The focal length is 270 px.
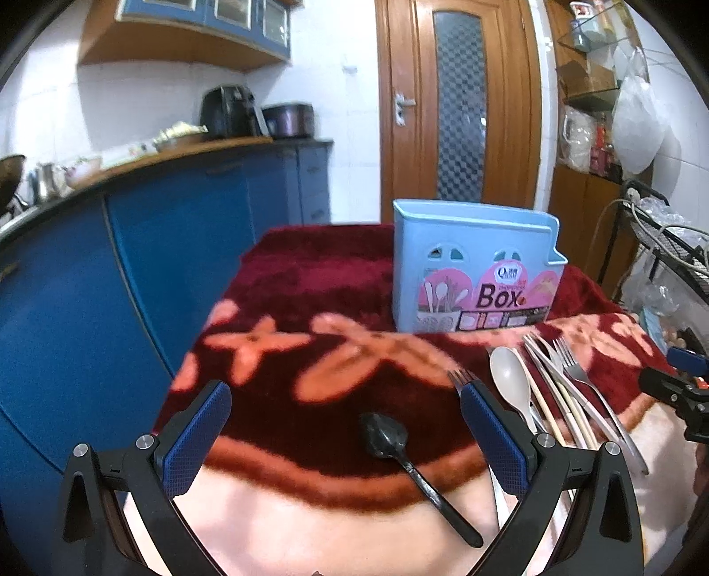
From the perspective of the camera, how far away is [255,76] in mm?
1126

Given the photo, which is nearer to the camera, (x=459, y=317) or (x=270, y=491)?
(x=270, y=491)

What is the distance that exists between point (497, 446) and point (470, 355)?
160 millimetres

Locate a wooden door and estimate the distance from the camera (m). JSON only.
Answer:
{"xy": [461, 102], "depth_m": 1.018}

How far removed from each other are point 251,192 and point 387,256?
59.1 cm

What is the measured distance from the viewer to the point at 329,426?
0.556ft

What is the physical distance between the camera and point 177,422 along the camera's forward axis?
0.234 ft

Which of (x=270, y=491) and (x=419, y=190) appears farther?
(x=419, y=190)

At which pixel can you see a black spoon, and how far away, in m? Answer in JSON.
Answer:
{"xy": [412, 470], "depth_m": 0.137}

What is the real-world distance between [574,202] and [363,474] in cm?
125.1

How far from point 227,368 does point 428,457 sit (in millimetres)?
172

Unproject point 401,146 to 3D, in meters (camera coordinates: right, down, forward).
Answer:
(0.272, -0.809, 1.232)

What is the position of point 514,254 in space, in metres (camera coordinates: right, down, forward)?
(0.148, -0.044, 0.210)

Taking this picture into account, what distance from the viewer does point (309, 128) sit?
1.15 m

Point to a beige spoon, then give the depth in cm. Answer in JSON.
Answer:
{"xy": [510, 381], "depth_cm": 17.6}

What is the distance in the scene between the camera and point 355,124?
1.22m

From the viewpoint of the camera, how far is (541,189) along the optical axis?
1.11 metres

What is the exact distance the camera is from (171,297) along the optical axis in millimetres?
533

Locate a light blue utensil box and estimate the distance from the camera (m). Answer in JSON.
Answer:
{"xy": [474, 266], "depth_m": 0.217}

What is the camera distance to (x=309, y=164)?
1139 millimetres

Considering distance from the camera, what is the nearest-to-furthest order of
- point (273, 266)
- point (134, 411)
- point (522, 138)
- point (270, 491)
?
point (270, 491) < point (273, 266) < point (134, 411) < point (522, 138)
